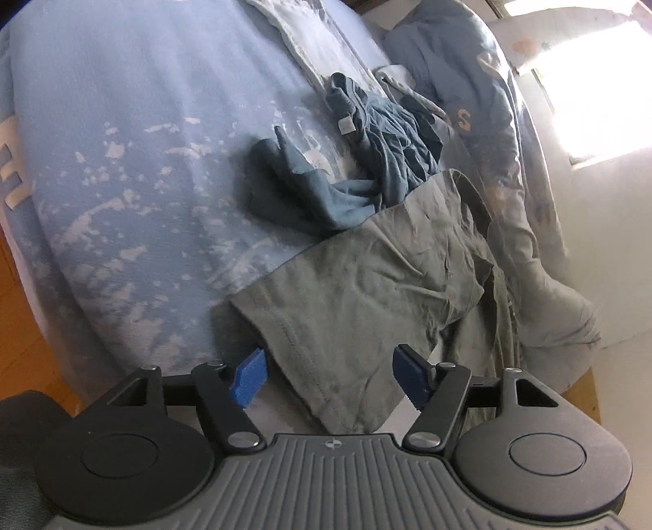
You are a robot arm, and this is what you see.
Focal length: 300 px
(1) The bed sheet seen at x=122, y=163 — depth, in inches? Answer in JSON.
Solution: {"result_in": 4.3}
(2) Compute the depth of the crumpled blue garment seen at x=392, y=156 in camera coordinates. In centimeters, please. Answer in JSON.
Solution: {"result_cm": 27.3}
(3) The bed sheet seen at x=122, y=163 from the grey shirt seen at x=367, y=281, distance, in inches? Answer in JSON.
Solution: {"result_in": 7.1}
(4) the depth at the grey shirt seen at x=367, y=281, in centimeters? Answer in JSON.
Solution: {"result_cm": 23.0}
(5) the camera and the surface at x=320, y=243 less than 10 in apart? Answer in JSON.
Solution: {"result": true}
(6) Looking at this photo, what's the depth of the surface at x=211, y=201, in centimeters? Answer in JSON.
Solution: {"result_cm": 14.6}
